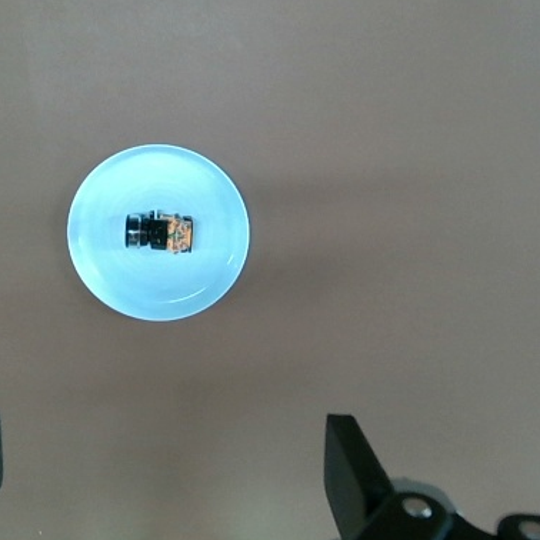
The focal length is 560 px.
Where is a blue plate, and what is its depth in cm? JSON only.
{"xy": [142, 282], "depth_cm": 58.5}
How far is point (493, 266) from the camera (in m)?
0.597
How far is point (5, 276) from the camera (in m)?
0.585
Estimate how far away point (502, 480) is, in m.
0.657
